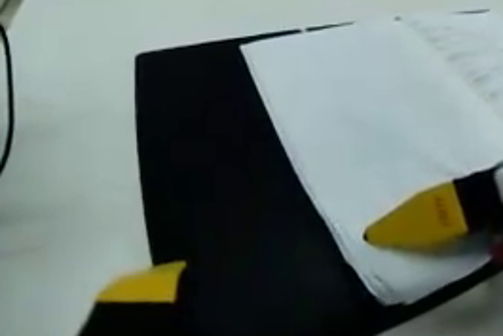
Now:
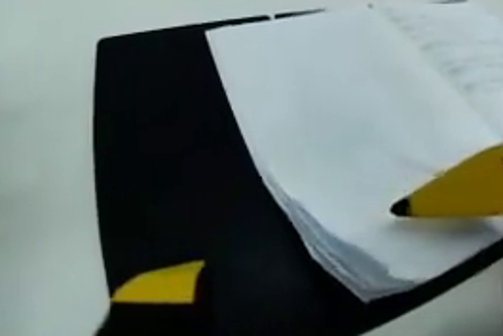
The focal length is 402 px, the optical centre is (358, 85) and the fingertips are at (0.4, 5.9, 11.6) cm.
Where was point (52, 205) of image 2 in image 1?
[94, 214]
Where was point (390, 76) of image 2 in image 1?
[418, 86]
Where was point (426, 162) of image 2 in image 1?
[452, 167]
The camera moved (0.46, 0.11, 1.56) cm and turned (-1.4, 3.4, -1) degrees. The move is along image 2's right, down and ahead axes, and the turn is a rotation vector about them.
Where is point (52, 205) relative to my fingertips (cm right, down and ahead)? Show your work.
Match in image 1: (94, 214)
Lens distortion: too large to triangulate
Depth by eye ≈ 19.1 cm
Right of the camera ≈ -19.5 cm
Down from the camera ≈ 7.7 cm
Offset = (right, down, depth) - fingertips = (-19.5, 7.7, 19.1) - (0.4, 5.9, 11.6) = (-19.9, 1.8, 7.5) cm
Between the fingers? no
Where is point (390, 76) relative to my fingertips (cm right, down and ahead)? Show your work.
Match in image 1: (418, 86)
Lens distortion: small
Without the rotation = (418, 86) rotated by (1.4, -3.4, 1) degrees = (394, 77)
Disparity in x = 394 - 390 = 4 px, too small to triangulate
Depth by eye ≈ 36.1 cm
Right of the camera = (x - centre x) * depth / focal length = (390 - 358) * 36.1 / 402 = 2.9 cm
Down from the camera = (y - centre y) * depth / focal length = (76 - 85) * 36.1 / 402 = -0.8 cm
Offset = (right, down, depth) - fingertips = (2.9, -0.8, 36.1) - (0.4, 5.9, 11.6) = (2.5, -6.7, 24.5) cm
Between the fingers? no
